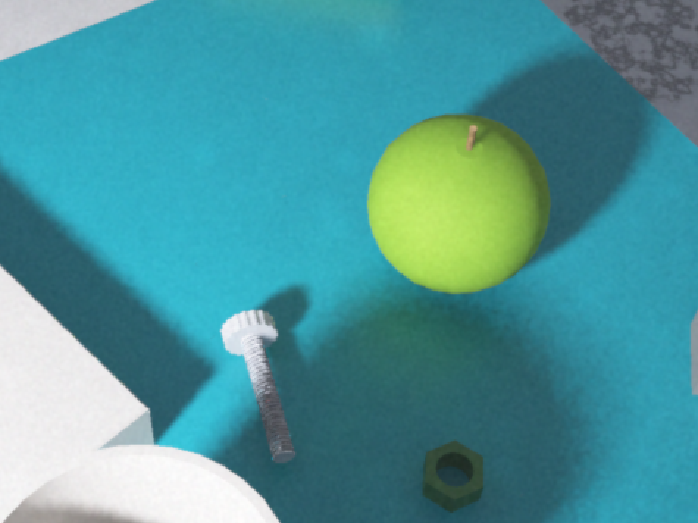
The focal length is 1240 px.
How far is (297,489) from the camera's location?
0.419 m

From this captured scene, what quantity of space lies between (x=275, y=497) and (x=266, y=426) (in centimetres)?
2.4

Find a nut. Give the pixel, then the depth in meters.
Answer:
(457, 460), 0.423 meters

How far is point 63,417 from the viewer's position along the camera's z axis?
400 millimetres

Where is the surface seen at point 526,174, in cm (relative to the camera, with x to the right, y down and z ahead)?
(6.2, -3.0, 43.5)

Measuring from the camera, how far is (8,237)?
0.474 meters

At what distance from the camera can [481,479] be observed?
414mm

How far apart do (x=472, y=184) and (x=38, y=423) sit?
0.164 meters

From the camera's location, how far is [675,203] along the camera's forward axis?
1.650 feet

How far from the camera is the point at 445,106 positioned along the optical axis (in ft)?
1.732

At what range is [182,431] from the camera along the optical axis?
1.408 feet

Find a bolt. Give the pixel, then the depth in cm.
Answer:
(253,345), 43.7 cm

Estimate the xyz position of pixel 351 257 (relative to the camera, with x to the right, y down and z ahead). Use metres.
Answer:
(0.001, -0.001, 0.478)

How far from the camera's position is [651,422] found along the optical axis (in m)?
0.442
